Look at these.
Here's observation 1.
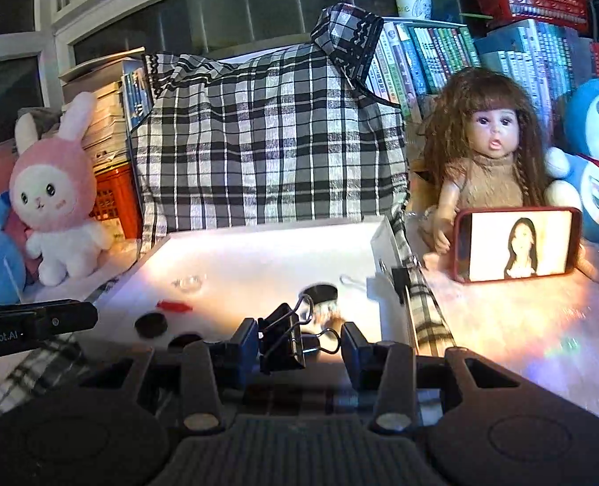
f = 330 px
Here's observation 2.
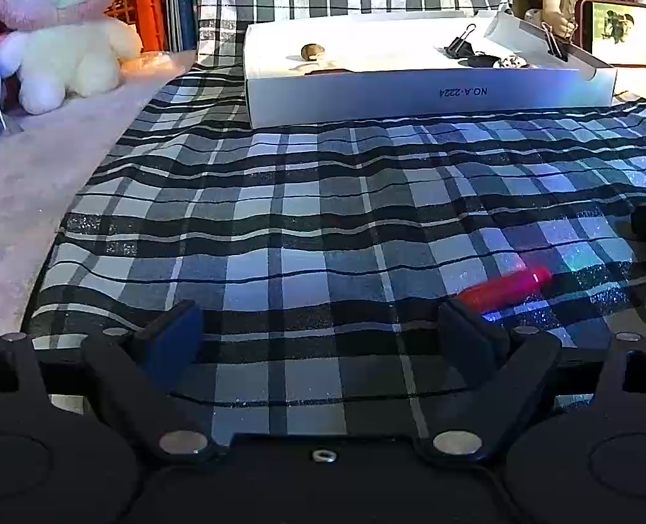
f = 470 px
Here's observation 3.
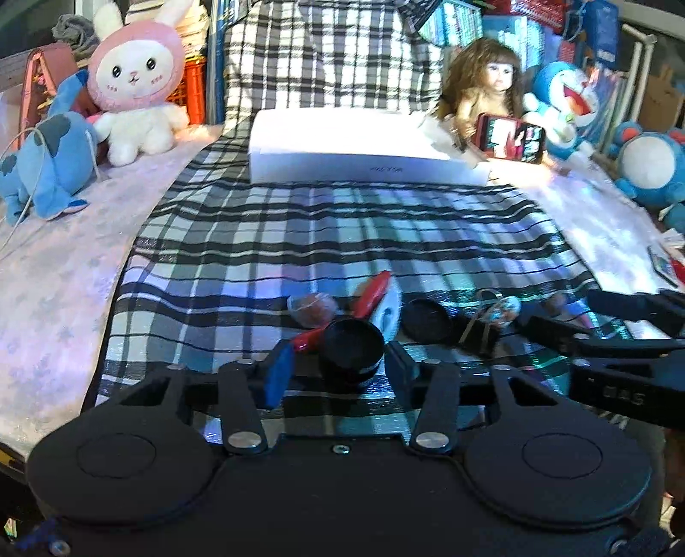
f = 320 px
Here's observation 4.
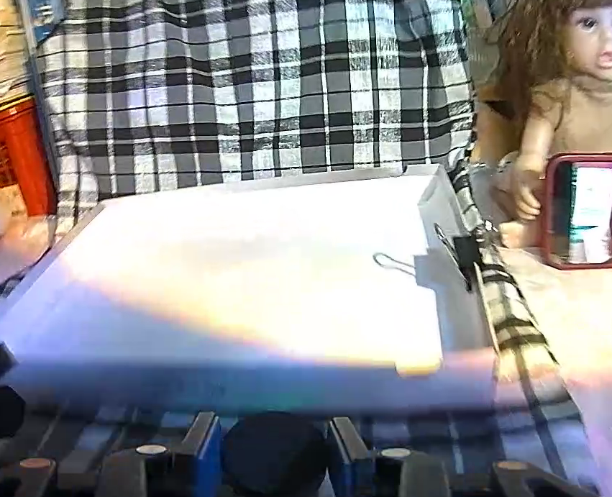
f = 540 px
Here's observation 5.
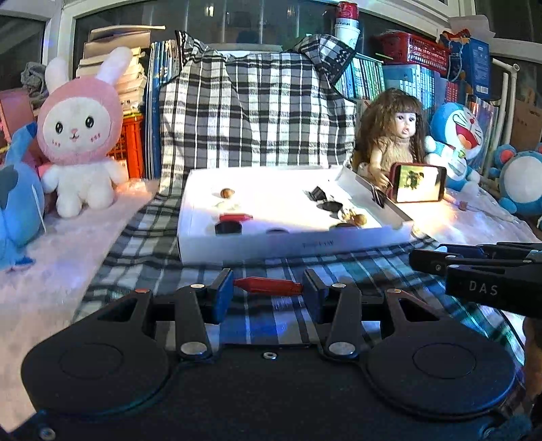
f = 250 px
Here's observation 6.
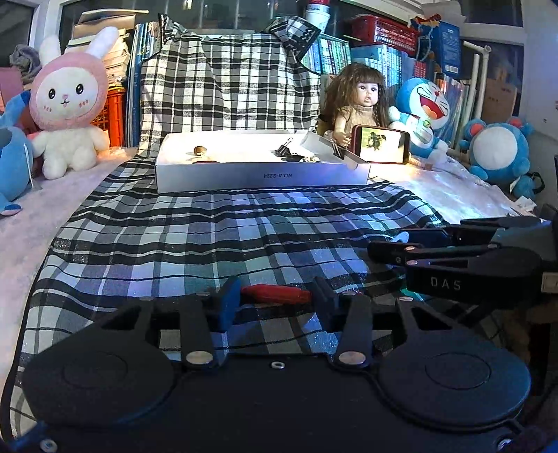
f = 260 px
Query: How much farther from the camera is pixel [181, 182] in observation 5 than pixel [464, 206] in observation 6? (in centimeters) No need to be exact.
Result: 9 cm.
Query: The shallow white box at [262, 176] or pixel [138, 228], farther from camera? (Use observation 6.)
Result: The shallow white box at [262, 176].
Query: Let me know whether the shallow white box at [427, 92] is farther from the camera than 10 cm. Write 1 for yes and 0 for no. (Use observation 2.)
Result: 1
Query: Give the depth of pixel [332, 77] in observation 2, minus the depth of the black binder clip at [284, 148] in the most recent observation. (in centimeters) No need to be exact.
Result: -18 cm.
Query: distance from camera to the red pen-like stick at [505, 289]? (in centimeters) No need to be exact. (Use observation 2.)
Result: Approx. 17 cm.
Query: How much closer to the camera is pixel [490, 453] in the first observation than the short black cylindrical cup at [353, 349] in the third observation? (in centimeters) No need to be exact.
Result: 12 cm.
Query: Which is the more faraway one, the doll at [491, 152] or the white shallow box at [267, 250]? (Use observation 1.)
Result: The white shallow box.
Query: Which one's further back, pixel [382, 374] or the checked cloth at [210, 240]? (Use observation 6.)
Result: The checked cloth at [210, 240].
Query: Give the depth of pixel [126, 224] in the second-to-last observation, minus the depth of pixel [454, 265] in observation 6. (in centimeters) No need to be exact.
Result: 19 cm.
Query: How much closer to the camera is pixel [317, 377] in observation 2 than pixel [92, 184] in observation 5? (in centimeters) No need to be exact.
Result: 21 cm.
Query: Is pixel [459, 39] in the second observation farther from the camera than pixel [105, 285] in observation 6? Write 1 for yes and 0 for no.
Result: 1
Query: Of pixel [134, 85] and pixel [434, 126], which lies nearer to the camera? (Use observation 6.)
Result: Pixel [134, 85].
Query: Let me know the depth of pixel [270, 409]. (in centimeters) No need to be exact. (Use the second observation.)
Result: Approx. 14 cm.
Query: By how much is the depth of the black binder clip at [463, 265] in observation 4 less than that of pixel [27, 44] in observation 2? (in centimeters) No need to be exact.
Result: 7 cm.
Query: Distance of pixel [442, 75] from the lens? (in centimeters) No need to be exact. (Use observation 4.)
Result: Approx. 40 cm.
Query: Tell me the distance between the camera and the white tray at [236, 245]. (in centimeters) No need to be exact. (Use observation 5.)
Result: Approx. 26 cm.
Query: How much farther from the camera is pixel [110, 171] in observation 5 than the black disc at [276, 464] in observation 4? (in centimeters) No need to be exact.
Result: 26 cm.
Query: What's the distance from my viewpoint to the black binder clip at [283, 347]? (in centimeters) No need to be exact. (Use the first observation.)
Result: Approx. 14 cm.
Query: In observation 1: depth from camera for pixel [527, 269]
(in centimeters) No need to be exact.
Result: Approx. 30 cm.
